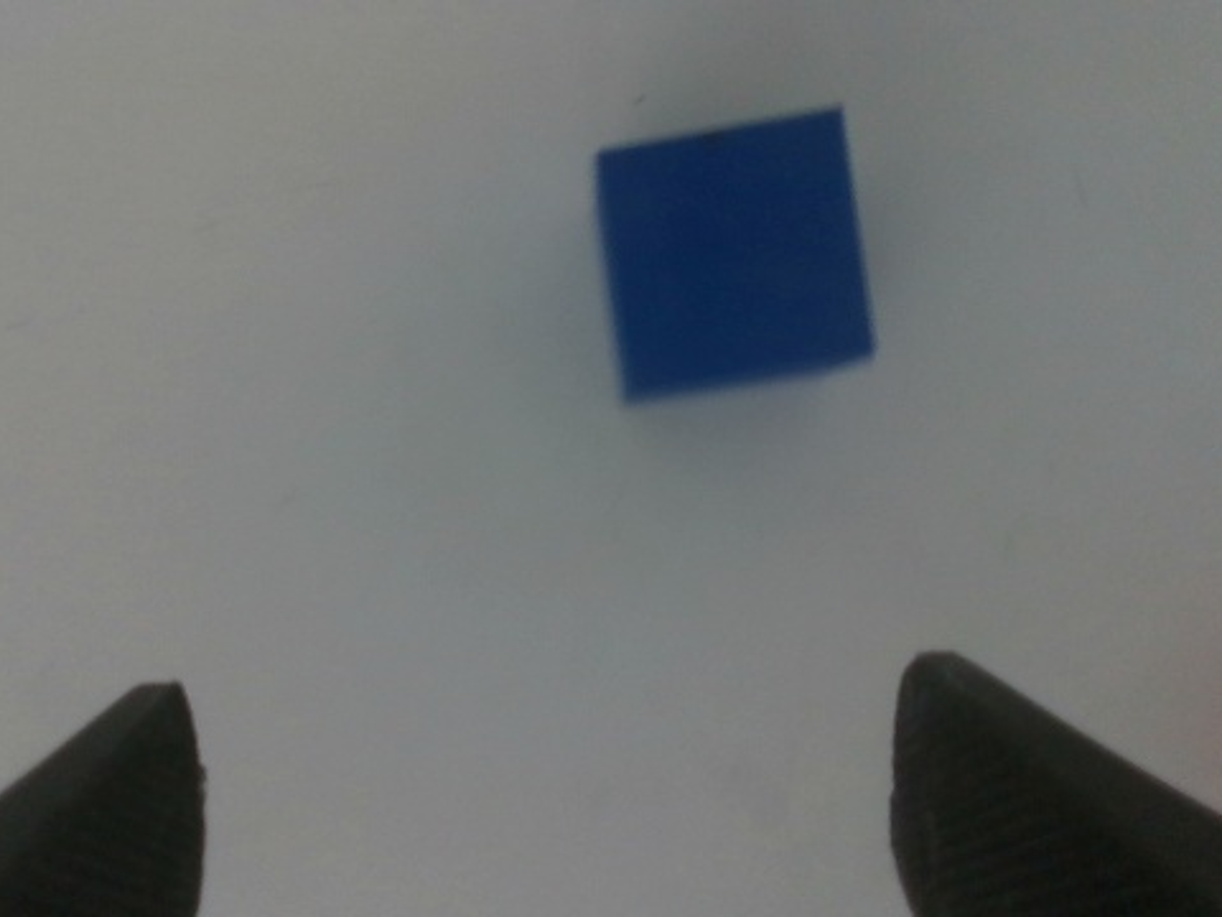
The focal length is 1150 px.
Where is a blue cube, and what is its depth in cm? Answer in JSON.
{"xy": [737, 253], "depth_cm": 22.5}
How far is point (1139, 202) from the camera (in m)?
0.268
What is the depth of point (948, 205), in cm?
27.1
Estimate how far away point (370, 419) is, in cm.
28.0
